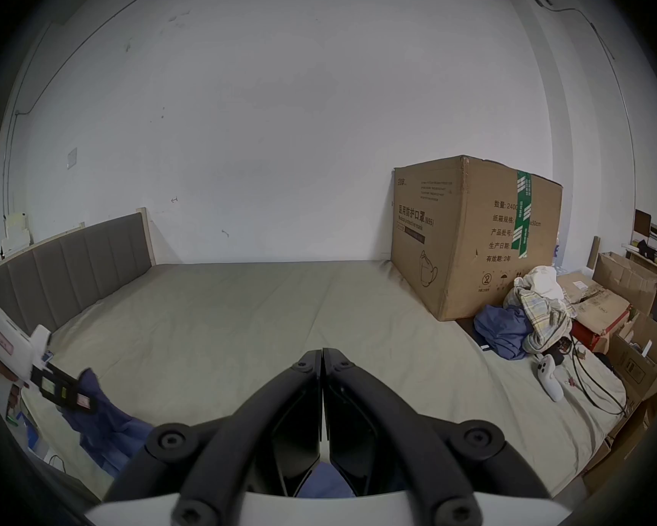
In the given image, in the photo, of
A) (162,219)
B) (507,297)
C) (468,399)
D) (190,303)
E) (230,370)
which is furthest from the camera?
(162,219)

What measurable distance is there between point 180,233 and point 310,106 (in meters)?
1.031

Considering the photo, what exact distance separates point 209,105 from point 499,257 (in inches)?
58.81

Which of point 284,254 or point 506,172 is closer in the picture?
point 506,172

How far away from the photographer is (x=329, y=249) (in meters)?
1.165

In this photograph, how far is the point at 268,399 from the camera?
0.064 m

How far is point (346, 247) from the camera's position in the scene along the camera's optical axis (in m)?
1.164

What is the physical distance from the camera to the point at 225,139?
37.08 inches

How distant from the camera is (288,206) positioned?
108.1cm

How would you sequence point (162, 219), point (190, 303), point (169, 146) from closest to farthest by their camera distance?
point (190, 303), point (169, 146), point (162, 219)

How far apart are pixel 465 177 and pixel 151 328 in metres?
1.041

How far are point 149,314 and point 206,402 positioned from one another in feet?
1.637

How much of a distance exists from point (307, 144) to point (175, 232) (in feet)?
3.058

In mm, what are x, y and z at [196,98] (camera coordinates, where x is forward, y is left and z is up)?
(836, 750, 933)

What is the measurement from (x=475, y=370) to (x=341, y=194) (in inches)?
37.38

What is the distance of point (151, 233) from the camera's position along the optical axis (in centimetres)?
109.1

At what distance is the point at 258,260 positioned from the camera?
118.2 centimetres

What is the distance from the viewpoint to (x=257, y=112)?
0.901 metres

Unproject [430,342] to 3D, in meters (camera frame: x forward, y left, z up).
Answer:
(0.522, -0.276, -0.216)

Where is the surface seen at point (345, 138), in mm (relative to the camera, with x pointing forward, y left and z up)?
(970, -84, 623)

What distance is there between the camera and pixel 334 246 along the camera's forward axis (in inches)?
45.76

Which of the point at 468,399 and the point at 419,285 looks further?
the point at 419,285

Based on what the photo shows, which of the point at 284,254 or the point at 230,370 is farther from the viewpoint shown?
the point at 284,254
